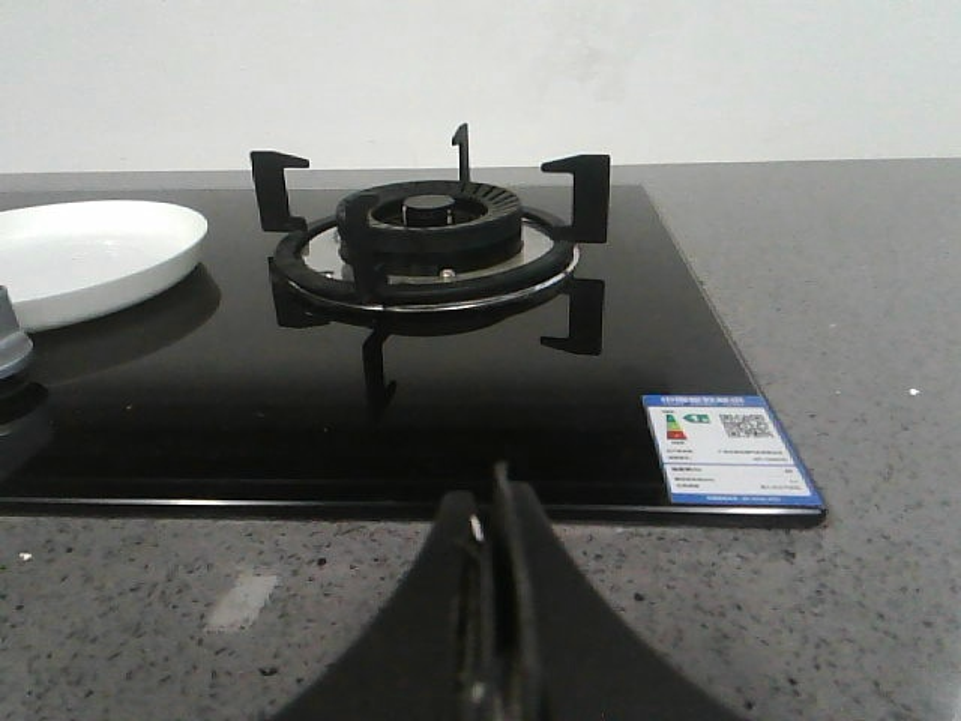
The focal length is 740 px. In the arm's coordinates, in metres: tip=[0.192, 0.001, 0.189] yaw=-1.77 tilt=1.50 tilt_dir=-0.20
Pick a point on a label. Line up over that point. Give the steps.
Label: at (729, 446)
Where the gripper would land: below the image
Offset right in the image ≈ 0.079 m
Offset up in the image ≈ 0.124 m
Image right, in the arm's axes = (cos(yaw), sin(yaw)) = (cos(-1.77), sin(-1.77)) = (-0.198, -0.980)
Image up, in the arm's axes = (-sin(yaw), cos(yaw)) = (0.980, -0.198)
Move = offset right × image right + offset up × image up = 0.079 × (-0.198, -0.980) + 0.124 × (0.980, -0.198) = (0.106, -0.102) m
Target = tip + move = (0.192, 0.001) + (0.106, -0.102) = (0.298, -0.101) m
Length of the move = √(0.106² + (-0.102)²) = 0.147 m
Lined up already (within 0.02 m)? 0.147 ≥ 0.02, so no
